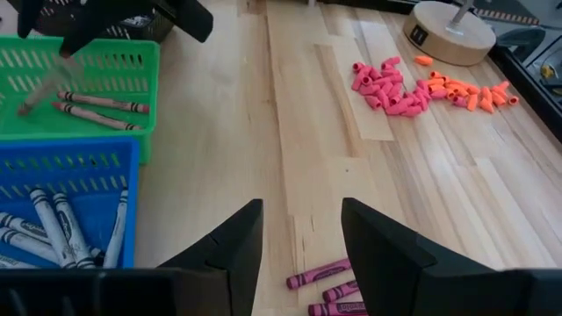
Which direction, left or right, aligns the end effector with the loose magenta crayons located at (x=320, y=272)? Relative to the end effector, the loose magenta crayons located at (x=320, y=272) falls on the right.
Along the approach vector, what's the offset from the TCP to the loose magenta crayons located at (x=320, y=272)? The forward distance from the fingertips along the approach axis to the loose magenta crayons located at (x=320, y=272) is 3.1in.
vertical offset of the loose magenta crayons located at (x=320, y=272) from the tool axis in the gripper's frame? The up/down offset of the loose magenta crayons located at (x=320, y=272) from the tool axis, in the end effector's frame, is 4.1in down.
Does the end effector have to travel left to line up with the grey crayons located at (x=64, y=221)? Yes
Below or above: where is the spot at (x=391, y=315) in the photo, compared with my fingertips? In the photo, the spot at (x=391, y=315) is below the fingertips.
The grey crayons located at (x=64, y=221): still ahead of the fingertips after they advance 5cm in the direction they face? Yes
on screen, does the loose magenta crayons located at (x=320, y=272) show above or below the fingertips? The loose magenta crayons located at (x=320, y=272) appears below the fingertips in the photo.
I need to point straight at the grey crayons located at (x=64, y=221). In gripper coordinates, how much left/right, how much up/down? In the gripper frame, pointing the fingers straight at the grey crayons located at (x=64, y=221) calls for a shift of 6.4in left and 2.1in down.
